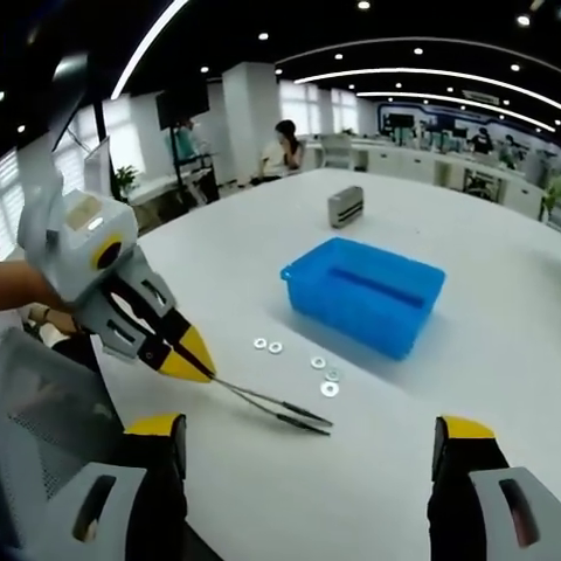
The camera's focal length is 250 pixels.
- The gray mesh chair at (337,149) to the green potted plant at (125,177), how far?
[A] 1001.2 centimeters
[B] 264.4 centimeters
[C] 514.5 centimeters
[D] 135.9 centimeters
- [B] 264.4 centimeters
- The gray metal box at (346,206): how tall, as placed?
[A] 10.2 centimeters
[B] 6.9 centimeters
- [B] 6.9 centimeters
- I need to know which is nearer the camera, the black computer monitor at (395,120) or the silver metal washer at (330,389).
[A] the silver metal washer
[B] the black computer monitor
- [A] the silver metal washer
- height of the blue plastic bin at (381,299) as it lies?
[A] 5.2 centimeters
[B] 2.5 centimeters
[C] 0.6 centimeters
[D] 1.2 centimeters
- [A] 5.2 centimeters
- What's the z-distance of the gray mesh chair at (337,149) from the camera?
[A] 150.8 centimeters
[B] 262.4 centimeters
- [B] 262.4 centimeters
